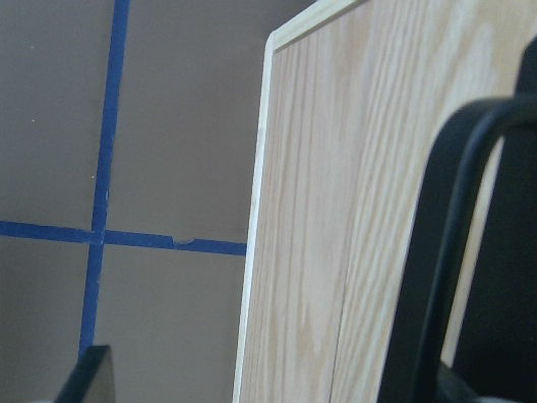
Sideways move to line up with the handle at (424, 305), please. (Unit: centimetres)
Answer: Right 4 centimetres
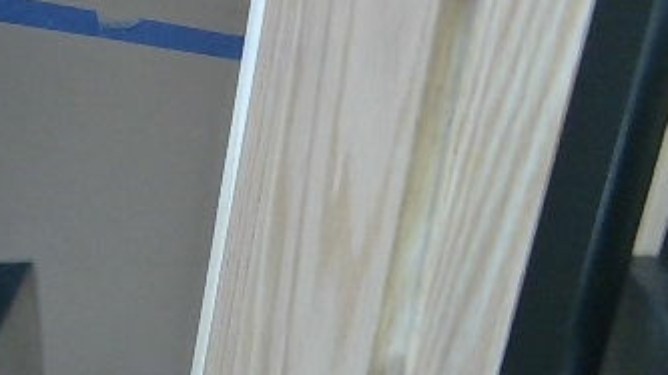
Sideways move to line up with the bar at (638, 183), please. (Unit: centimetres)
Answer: Right 4 centimetres
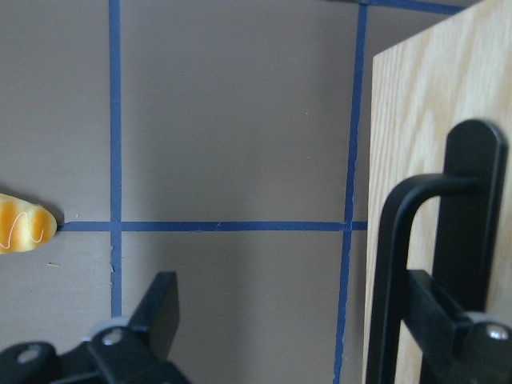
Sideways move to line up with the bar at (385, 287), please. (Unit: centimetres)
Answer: Right 4 centimetres
